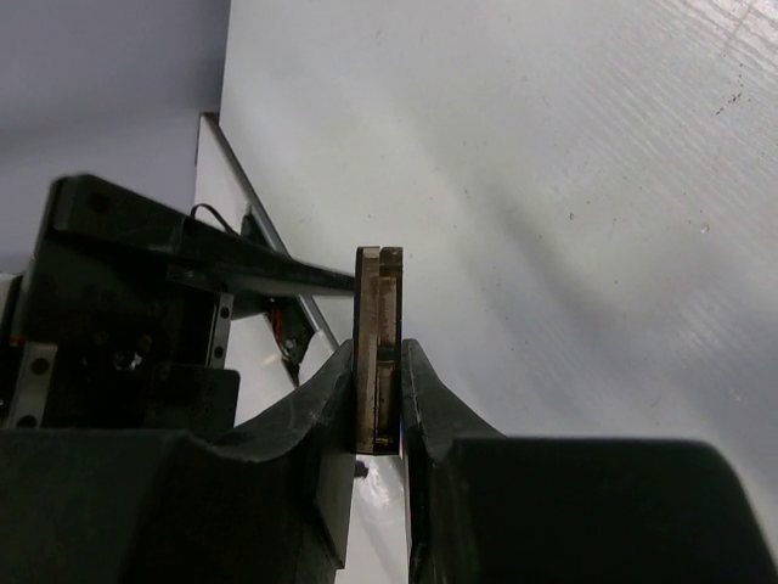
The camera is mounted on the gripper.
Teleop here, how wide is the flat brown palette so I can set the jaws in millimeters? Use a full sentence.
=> From the image, the width of the flat brown palette is estimated at 12mm.
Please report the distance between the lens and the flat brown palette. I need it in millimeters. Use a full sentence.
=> Looking through the camera, the flat brown palette is about 130mm away.
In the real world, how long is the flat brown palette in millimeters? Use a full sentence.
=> End to end, the flat brown palette spans about 55mm.
